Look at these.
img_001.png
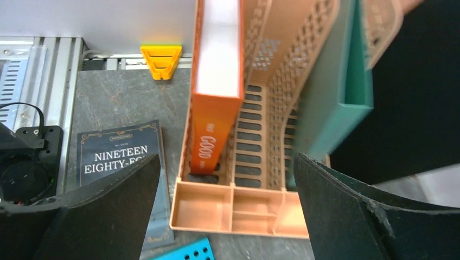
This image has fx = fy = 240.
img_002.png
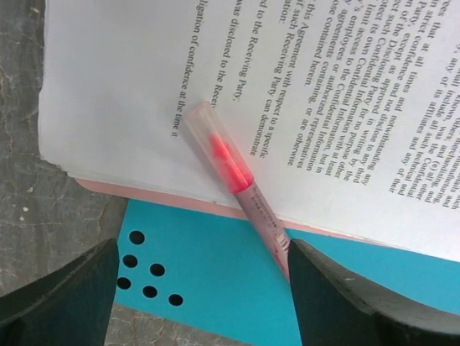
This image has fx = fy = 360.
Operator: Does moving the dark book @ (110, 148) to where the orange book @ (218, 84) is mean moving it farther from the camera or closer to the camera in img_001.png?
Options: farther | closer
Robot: closer
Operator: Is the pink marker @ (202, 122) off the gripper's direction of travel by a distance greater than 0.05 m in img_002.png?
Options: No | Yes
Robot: No
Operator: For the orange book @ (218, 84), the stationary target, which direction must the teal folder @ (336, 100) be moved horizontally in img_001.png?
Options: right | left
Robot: left
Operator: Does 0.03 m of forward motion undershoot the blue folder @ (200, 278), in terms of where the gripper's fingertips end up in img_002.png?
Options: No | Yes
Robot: No
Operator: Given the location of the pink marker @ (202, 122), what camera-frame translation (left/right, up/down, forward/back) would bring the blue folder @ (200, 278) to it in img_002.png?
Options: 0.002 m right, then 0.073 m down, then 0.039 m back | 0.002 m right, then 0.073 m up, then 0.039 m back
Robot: 0.002 m right, then 0.073 m up, then 0.039 m back
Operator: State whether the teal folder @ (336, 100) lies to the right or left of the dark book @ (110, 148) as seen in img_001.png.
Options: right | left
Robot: right
